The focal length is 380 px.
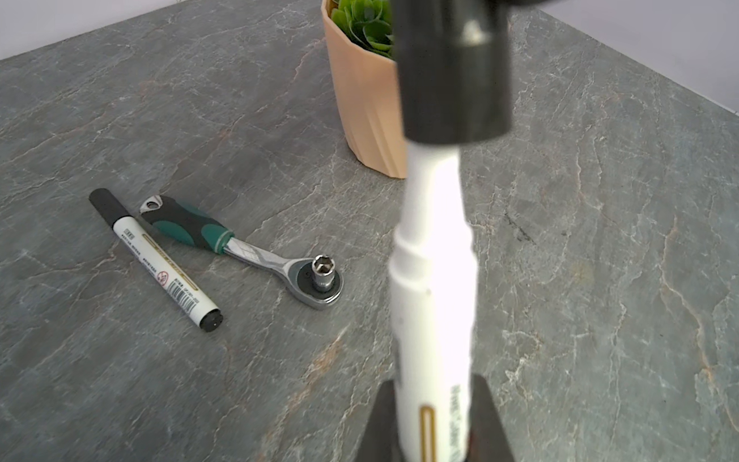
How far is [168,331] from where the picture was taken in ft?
0.880

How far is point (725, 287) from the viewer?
29.0cm

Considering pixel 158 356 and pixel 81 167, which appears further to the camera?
pixel 81 167

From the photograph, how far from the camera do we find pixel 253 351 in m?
0.263

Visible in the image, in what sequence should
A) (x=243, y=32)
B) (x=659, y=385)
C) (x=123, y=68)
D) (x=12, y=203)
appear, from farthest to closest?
(x=243, y=32) > (x=123, y=68) > (x=12, y=203) > (x=659, y=385)

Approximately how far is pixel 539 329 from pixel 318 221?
0.600 feet

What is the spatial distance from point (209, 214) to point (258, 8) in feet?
0.935

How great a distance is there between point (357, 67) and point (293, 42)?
0.752 feet

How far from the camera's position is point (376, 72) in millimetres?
236

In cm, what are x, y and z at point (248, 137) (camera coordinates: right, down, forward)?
(-10.6, -8.0, 35.6)

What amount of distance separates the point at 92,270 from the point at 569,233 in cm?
35.6

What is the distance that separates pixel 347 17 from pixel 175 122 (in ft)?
0.638

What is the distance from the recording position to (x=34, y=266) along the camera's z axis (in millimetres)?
289

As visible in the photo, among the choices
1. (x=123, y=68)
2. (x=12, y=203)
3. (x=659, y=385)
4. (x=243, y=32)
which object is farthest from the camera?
(x=243, y=32)

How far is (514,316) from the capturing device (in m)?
0.276

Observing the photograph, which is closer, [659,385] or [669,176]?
[659,385]

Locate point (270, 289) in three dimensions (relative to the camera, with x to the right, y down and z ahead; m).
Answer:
(-0.066, 0.036, 0.283)

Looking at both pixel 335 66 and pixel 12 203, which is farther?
pixel 12 203

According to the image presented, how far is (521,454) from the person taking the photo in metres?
0.233

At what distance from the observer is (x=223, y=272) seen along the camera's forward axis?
0.948 feet

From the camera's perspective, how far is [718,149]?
37.5cm

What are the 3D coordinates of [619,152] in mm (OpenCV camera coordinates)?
(264, -77, 366)

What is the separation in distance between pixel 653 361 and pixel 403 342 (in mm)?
293
